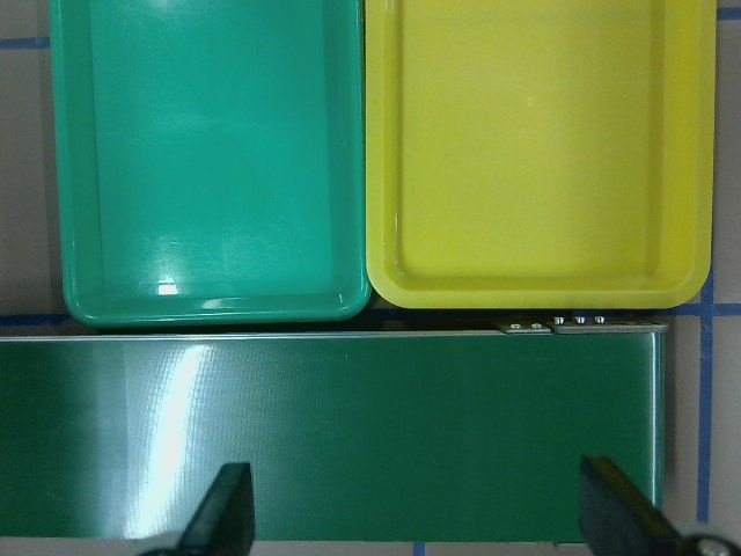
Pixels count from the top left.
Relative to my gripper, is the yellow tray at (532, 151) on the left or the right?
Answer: Right
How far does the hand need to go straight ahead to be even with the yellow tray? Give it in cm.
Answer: 29.6 centimeters
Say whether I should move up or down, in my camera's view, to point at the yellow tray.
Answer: Up
